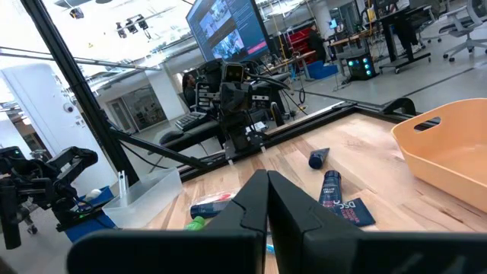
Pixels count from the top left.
How far does the orange bin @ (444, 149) sit from the gripper fingertips? I need it in cm. A rough figure will do. Reply in plain English. Answer: Distance from the claw tips to the orange bin is estimated at 43 centimetres.
